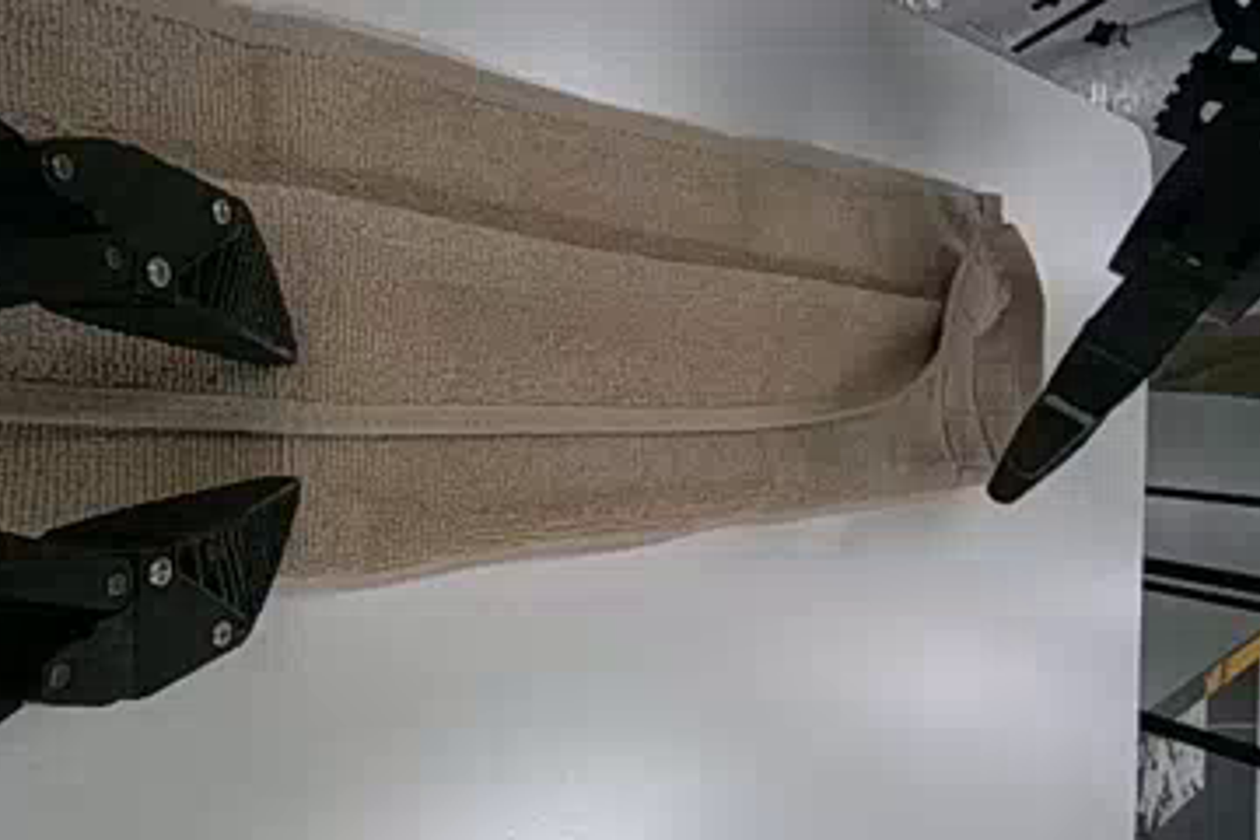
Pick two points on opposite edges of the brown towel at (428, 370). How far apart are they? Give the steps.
True size ≈ 16.5 cm
Edges: (390, 580), (484, 74)
Size in the image = sqrt((484 - 390)^2 + (580 - 74)^2) = 515 px
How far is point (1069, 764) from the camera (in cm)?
53.3
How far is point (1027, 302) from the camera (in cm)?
41.5
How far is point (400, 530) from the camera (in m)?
0.230
